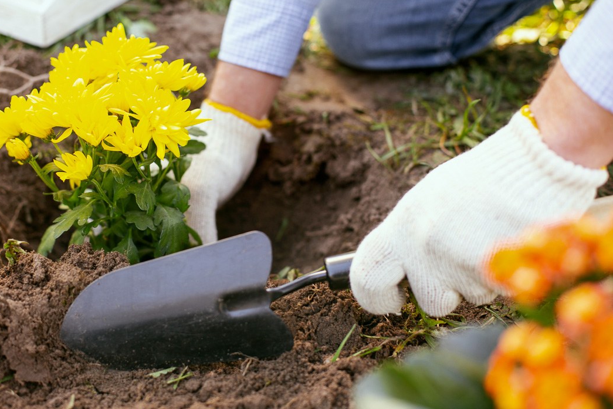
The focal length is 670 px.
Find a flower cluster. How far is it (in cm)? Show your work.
Pixel: (108, 144)
Opposite edges: (74, 45), (148, 256)
Span in pixels = √((148 - 74)² + (256 - 45)²) = 224 px
Physical span ≈ 15.8 cm
Depth = focal length × physical span / span in pixels = 670 × 15.8 / 224 = 47.3 cm
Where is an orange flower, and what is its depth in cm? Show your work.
Pixel: (551, 259)
Opposite edges: (493, 279), (612, 236)
Span in pixels = √((612 - 493)² + (279 - 236)²) = 127 px
Physical span ≈ 5.7 cm
Depth = focal length × physical span / span in pixels = 670 × 5.7 / 127 = 30.1 cm
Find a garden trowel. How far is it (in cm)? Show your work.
Pixel: (189, 307)
Opposite edges: (60, 333), (348, 276)
Span in pixels = √((348 - 60)² + (333 - 276)²) = 294 px
Physical span ≈ 20.6 cm
Depth = focal length × physical span / span in pixels = 670 × 20.6 / 294 = 46.9 cm
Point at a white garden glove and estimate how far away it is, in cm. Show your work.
Pixel: (468, 219)
Opposite edges: (356, 298), (559, 156)
Span in pixels = √((559 - 356)² + (298 - 156)²) = 248 px
Physical span ≈ 16.9 cm
Depth = focal length × physical span / span in pixels = 670 × 16.9 / 248 = 45.7 cm
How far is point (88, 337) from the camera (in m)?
0.465
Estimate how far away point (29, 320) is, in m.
0.456
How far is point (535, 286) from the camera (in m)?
0.296
